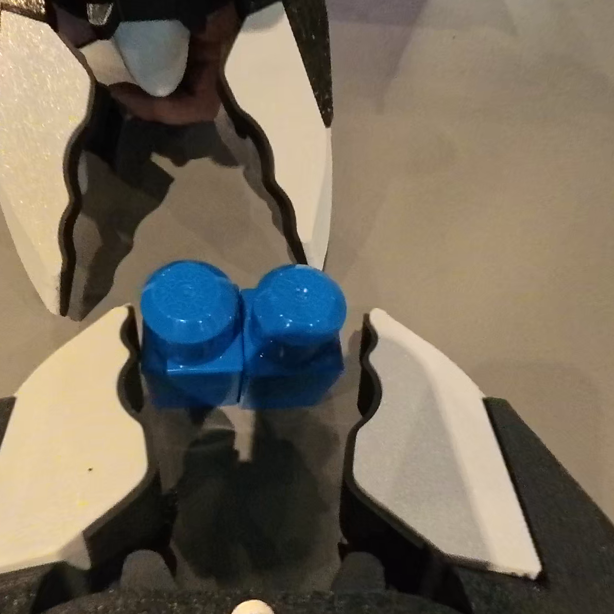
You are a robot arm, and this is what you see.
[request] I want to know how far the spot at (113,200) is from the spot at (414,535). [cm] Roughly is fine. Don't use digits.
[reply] nineteen centimetres
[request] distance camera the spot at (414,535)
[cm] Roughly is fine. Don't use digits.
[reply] six centimetres
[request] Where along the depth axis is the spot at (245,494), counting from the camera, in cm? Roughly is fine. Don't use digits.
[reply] fourteen centimetres
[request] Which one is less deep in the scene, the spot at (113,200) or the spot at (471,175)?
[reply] the spot at (113,200)
